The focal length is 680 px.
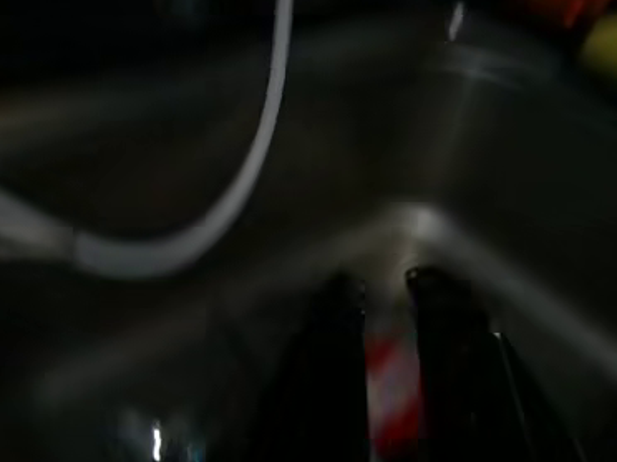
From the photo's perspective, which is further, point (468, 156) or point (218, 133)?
point (468, 156)

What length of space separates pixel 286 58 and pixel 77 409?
26.3 centimetres

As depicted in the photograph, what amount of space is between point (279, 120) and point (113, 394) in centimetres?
21.6

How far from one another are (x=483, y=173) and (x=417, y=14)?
0.15 meters

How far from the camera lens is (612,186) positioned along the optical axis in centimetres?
52.1

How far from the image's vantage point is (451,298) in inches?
3.67

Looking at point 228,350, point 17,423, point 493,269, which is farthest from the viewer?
point 493,269

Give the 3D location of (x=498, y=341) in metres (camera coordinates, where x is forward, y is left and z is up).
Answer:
(0.086, -0.024, -0.014)

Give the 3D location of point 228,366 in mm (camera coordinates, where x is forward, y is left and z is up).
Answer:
(486, 57, -97)

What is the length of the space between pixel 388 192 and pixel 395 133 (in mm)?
63

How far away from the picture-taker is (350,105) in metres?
0.52

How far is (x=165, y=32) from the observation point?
0.42 meters

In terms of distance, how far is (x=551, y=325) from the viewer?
1.859 feet

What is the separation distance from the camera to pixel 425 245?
2.015 ft

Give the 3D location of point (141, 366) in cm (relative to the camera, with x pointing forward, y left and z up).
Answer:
(46.3, 11.3, -9.2)

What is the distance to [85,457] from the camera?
0.42 metres

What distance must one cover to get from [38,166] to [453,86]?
0.34 meters

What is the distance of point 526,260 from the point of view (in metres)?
0.59

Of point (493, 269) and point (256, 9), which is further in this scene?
point (493, 269)

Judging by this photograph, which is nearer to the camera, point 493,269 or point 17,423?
point 17,423

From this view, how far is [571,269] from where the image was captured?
567 millimetres

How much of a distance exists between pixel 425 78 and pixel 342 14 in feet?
0.32

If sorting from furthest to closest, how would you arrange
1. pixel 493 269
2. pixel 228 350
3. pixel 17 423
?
pixel 493 269
pixel 228 350
pixel 17 423
